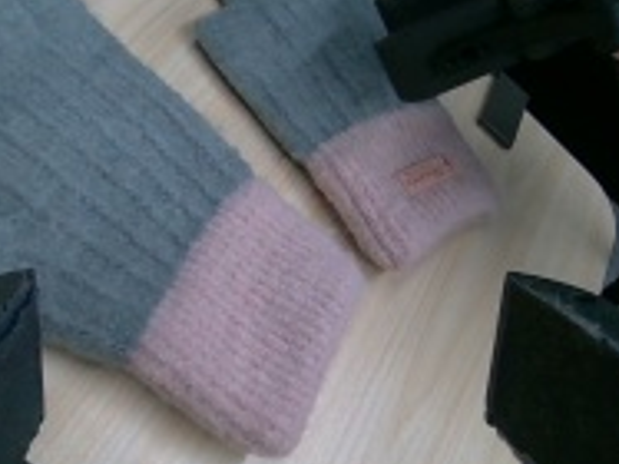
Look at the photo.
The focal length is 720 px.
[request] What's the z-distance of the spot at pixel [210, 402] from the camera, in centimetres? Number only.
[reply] 18.4
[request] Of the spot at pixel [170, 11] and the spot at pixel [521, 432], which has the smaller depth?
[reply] spot at pixel [521, 432]
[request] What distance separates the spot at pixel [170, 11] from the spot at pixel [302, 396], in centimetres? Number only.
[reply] 15.1
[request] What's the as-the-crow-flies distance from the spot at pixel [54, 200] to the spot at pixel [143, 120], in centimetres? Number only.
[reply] 4.4
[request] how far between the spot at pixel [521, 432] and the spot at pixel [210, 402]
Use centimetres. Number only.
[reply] 10.3
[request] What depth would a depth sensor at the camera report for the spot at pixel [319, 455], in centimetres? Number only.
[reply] 21.8
